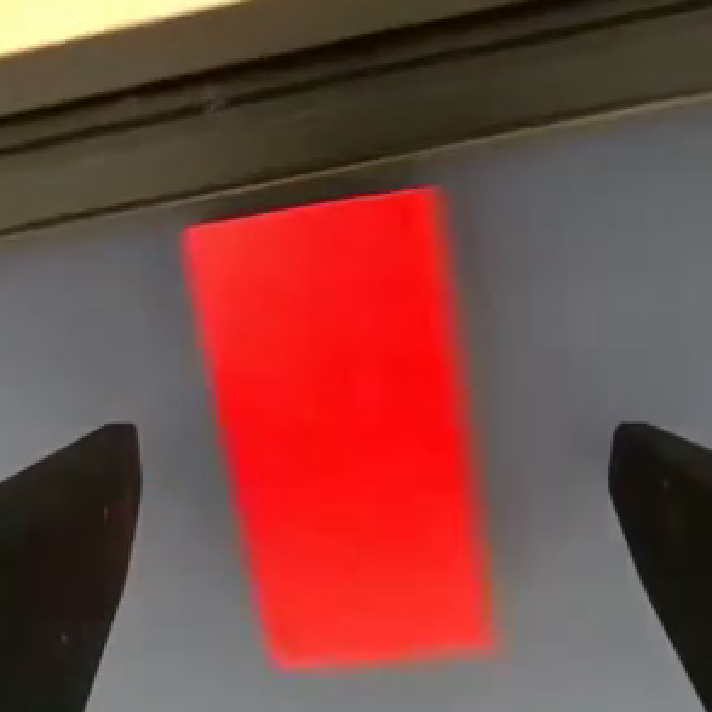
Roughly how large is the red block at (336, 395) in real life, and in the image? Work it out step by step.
Physical size ~ 5.8 cm
Opposite edges: (309, 207), (376, 662)
Size in the image = sqrt((376 - 309)**2 + (662 - 207)**2) = 460 px
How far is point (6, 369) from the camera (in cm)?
11.5
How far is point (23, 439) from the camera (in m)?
0.117
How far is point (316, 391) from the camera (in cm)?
9.2
